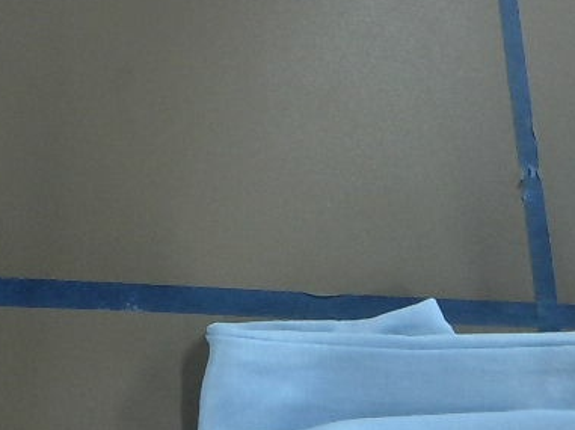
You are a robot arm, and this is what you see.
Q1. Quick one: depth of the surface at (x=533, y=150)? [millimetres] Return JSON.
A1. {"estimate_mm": 311}

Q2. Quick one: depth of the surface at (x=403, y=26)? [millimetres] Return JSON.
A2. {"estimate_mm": 310}

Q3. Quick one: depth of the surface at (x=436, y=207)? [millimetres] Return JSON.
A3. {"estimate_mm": 294}

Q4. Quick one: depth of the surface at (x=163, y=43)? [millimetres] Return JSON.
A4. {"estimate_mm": 281}

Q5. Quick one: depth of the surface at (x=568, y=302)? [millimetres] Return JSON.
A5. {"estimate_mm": 299}

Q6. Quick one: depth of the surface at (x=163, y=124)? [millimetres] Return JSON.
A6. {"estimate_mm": 273}

